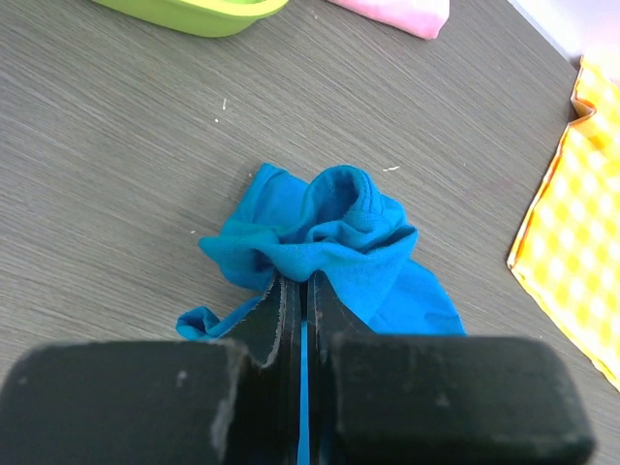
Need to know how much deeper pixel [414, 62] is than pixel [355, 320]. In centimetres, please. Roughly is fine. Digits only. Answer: 35
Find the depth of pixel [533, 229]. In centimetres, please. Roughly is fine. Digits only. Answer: 49
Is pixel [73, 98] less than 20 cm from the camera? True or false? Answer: False
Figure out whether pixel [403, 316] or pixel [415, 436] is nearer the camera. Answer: pixel [415, 436]
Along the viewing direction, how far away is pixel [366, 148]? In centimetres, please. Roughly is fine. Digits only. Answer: 40
